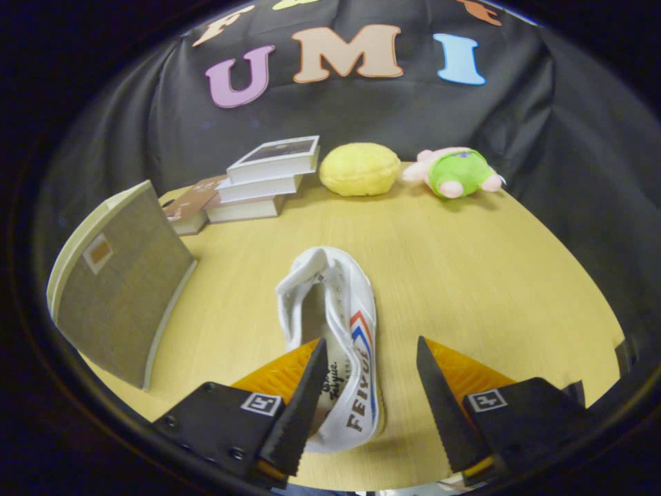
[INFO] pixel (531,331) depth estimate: 157mm
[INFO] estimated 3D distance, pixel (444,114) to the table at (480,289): 696mm
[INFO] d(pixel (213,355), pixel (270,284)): 127mm
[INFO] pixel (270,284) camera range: 277mm
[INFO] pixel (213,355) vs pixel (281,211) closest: Pixel (213,355)
